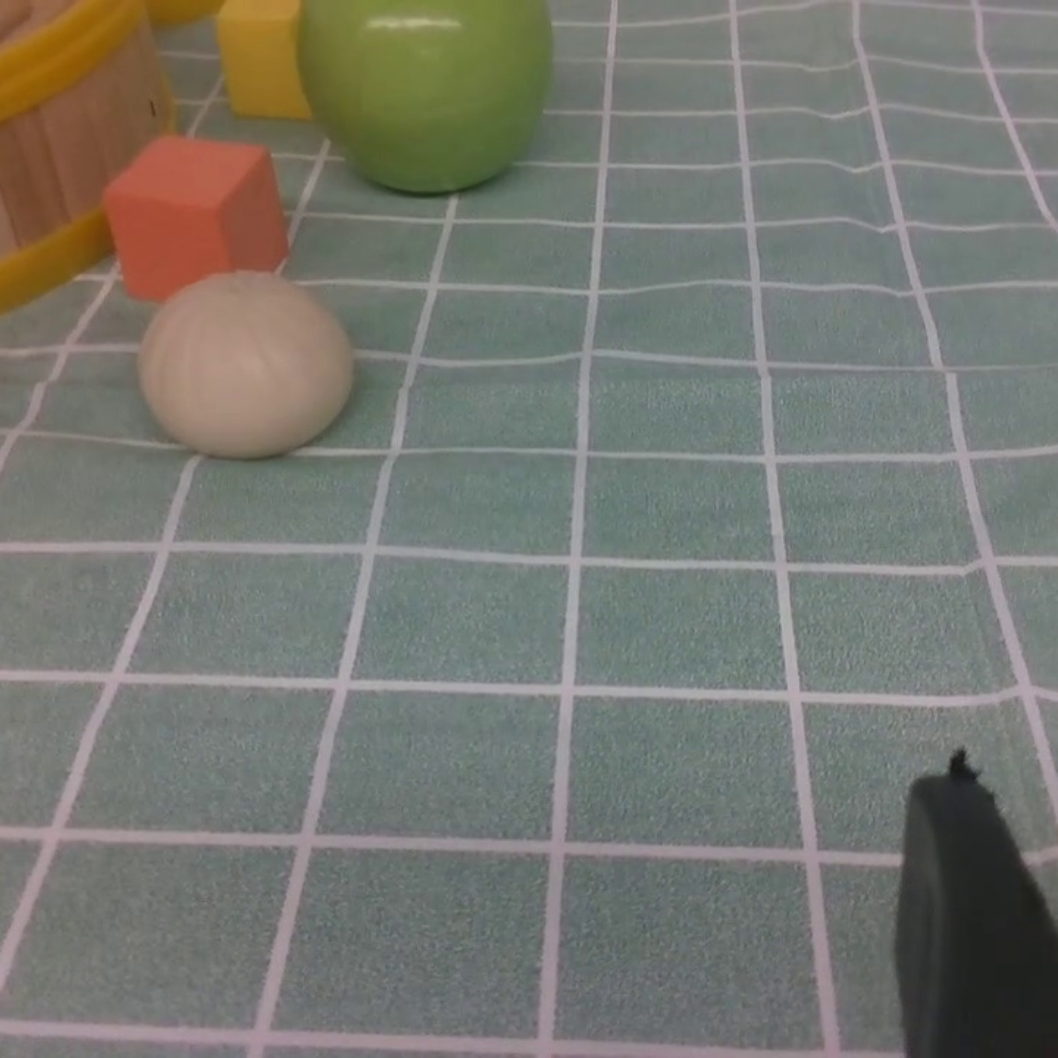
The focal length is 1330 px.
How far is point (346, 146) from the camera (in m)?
0.428
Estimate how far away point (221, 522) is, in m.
0.324
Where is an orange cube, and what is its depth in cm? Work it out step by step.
Location: (191, 203)
Opposite edges: (112, 232), (278, 188)
Apparent size = sqrt((278 - 112)**2 + (232 - 188)**2) = 172 px
Actual size ~ 4.9 cm
Depth = focal length * actual size / apparent size = 1330 * 4.9 / 172 = 37.9 cm
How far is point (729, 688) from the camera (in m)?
0.284
